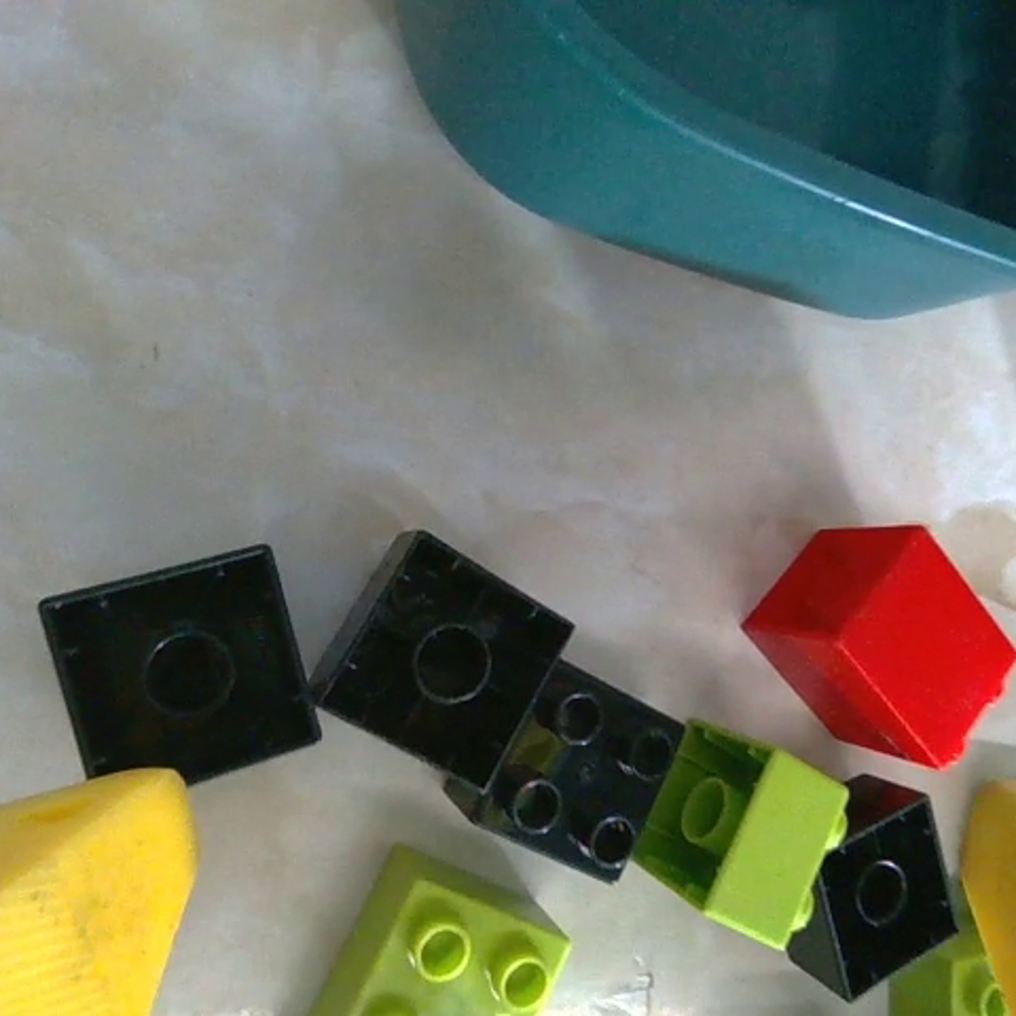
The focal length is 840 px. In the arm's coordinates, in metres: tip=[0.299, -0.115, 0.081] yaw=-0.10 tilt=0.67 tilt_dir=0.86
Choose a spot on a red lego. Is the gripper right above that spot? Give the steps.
Red lego: at (875, 629)
Going straight down, the gripper lands at: (459, 744)
Error right in the picture ≈ 0.078 m
Error up in the picture ≈ 0.017 m
Picture right, in the arm's axes = (cos(yaw), sin(yaw)) = (cos(-0.10), sin(-0.10)) = (0.995, -0.100)
Picture up, in the arm's axes = (-sin(yaw), cos(yaw)) = (0.100, 0.995)
Move = error right * picture right + error up * picture up = 0.078 * (0.995, -0.100) + 0.017 * (0.100, 0.995) = (0.079, 0.009) m
New position = tip + move = (0.299, -0.115) + (0.079, 0.009) = (0.378, -0.106) m
Distance to move = sqrt(0.079^2 + 0.009^2) = 0.080 m
Lined up (within 0.02 m)? 0.080 >= 0.02, so no
